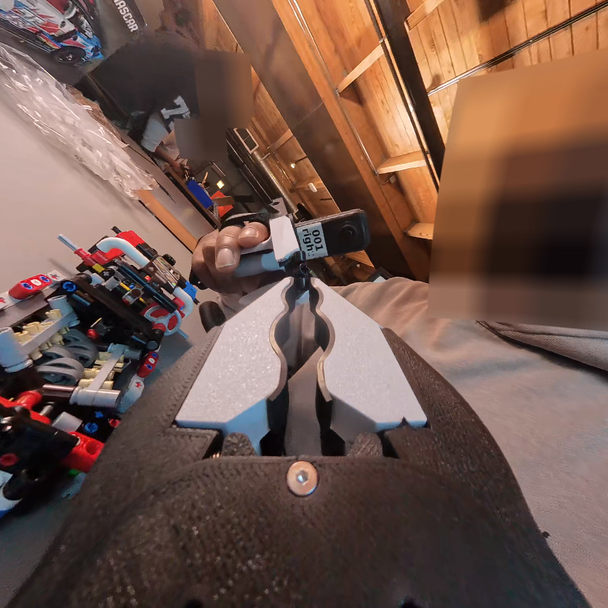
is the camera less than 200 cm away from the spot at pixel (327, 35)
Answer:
no
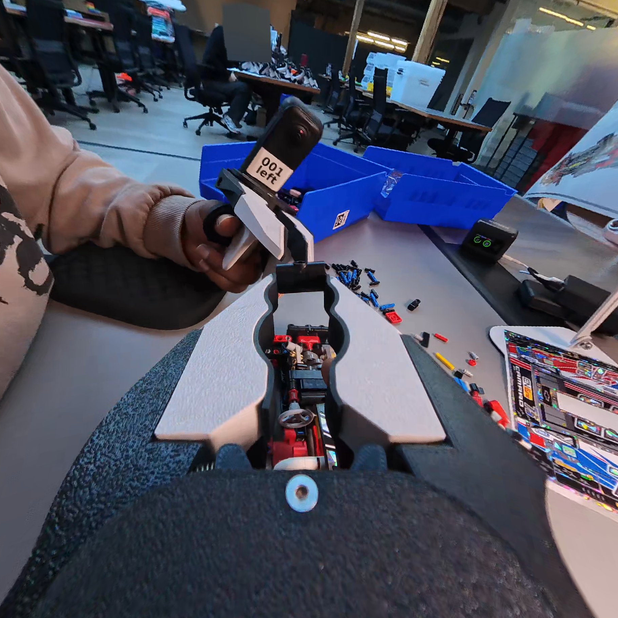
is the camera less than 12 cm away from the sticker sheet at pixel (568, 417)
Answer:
no
